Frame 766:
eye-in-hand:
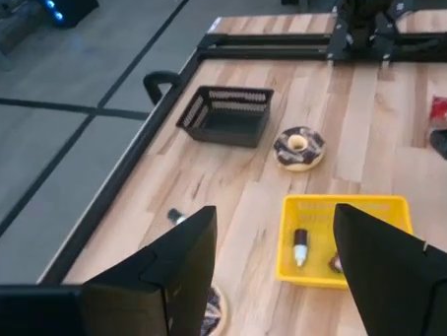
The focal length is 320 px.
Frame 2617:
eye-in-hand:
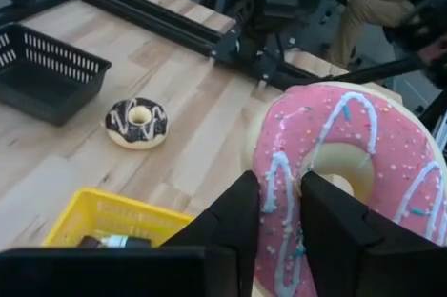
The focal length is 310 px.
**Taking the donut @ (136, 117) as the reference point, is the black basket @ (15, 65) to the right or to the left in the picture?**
Left.

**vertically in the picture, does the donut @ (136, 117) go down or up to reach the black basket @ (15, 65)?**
Up.

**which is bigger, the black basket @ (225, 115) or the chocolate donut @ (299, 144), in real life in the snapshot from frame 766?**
The black basket.

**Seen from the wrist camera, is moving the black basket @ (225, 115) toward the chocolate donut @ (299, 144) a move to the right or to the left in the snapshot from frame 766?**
Right.

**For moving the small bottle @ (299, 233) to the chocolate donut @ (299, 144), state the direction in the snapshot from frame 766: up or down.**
Up.

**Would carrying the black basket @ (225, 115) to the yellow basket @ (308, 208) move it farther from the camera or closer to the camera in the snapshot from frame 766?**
Closer.

